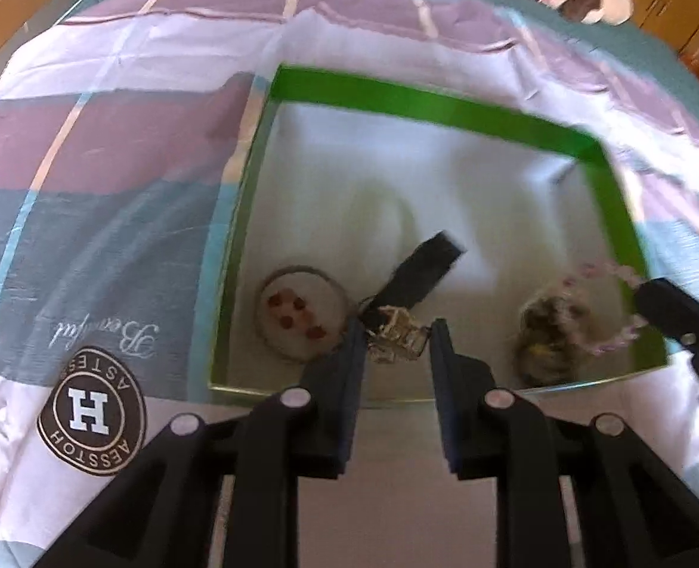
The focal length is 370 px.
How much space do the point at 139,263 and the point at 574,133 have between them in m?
0.35

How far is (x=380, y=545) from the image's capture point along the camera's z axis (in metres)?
0.18

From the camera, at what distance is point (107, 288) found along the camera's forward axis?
20.6cm

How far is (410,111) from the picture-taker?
244 millimetres

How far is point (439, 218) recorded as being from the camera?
0.27m

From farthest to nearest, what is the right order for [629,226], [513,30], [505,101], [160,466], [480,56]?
[513,30]
[480,56]
[505,101]
[629,226]
[160,466]

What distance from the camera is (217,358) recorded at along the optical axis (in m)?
0.15

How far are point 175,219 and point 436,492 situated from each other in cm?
24.6

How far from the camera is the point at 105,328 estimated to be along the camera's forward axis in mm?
192

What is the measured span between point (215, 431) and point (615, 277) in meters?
0.29

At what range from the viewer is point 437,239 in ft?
0.62

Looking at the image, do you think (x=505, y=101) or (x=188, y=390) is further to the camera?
(x=505, y=101)

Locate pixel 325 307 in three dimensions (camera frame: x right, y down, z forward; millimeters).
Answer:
(-15, 14, 228)

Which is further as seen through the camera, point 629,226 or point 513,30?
point 513,30

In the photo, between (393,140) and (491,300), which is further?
(393,140)

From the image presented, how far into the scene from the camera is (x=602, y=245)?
24.9 centimetres

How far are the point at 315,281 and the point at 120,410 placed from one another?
15.3 cm

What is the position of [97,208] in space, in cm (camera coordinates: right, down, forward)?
(-19.4, -4.9, 22.7)

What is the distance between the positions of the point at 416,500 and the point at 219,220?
22.1cm

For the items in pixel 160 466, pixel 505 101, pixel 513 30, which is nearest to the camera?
pixel 160 466

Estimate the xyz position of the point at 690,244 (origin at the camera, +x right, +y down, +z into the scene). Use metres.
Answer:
(0.384, -0.030, 0.281)

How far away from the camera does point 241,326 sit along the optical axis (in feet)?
0.70

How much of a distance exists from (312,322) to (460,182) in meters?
0.17
